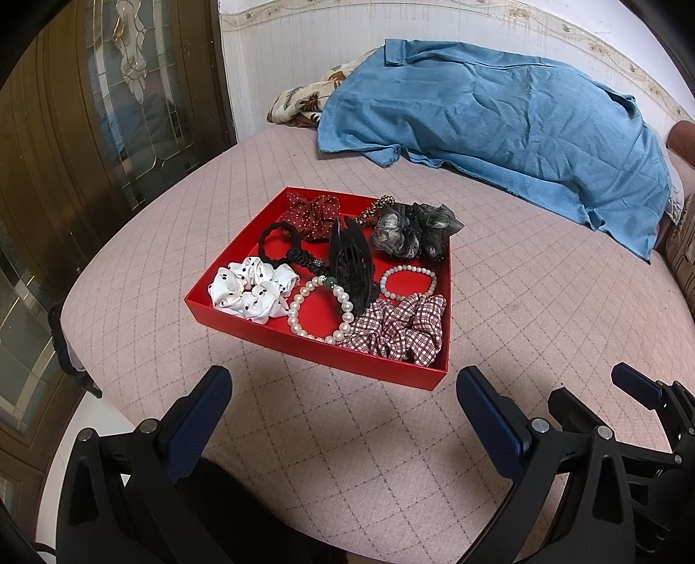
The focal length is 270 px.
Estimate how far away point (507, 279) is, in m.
0.296
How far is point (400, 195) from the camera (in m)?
0.423
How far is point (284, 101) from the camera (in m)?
0.686
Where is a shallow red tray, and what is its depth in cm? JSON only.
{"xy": [319, 316], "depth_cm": 24.9}
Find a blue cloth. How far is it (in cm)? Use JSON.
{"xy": [529, 126], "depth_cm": 39.0}
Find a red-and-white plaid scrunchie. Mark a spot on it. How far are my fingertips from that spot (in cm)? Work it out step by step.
Where the fingertips would meet: pixel (344, 360), depth ≈ 13.1 cm
Red-and-white plaid scrunchie: pixel (404, 332), depth ≈ 20.0 cm
Forward = object depth - fingertip depth = 20.0 - 13.1 = 6.9 cm
Right of the fingertips ≈ 4.5 cm
Down from the fingertips ≈ -0.3 cm
Straight-line distance = √(forward² + right² + down²) = √(6.9² + 4.5² + (-0.3)²) = 8.2 cm
